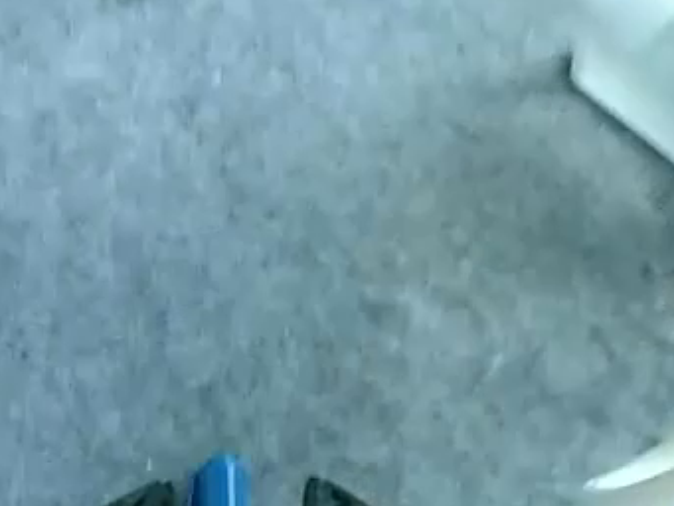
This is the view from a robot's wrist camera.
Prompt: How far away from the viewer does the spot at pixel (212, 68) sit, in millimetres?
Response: Around 291 millimetres.

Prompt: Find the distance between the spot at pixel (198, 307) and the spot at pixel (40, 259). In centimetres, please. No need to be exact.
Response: Around 5 centimetres.

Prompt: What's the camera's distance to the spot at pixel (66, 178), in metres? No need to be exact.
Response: Around 0.26 metres.

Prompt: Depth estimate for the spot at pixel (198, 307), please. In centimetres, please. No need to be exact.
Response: Around 25 centimetres.

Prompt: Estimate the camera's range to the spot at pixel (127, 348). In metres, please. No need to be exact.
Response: Around 0.24 metres.

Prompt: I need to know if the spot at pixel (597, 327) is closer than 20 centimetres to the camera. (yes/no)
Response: No.

